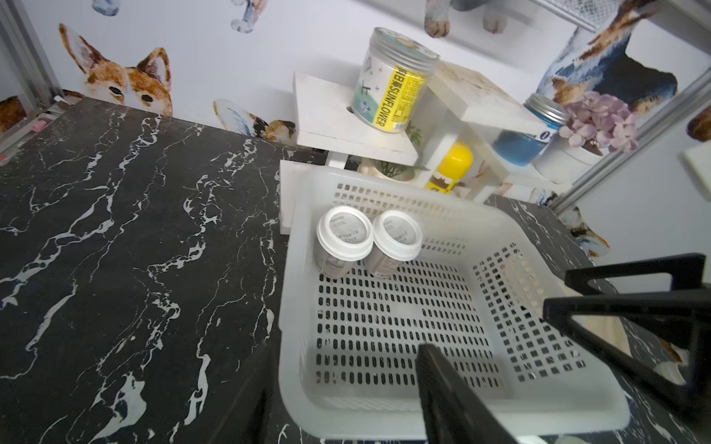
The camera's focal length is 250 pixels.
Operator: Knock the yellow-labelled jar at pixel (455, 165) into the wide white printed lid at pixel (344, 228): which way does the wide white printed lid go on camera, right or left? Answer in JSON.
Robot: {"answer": "left"}
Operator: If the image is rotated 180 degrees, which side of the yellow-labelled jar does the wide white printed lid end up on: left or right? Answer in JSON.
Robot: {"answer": "right"}
